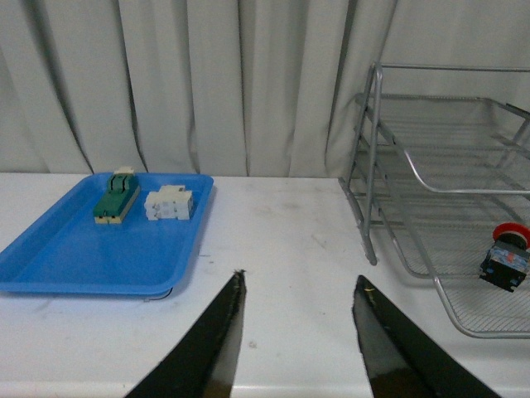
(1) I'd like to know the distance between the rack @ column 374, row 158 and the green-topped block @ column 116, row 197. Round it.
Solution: 44 cm.
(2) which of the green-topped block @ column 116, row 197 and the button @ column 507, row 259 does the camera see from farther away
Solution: The green-topped block.
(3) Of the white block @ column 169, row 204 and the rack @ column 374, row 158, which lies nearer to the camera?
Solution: The rack.
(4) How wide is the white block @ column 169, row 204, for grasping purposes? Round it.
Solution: 8 cm.
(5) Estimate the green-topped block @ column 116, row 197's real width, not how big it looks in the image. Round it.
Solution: 6 cm.
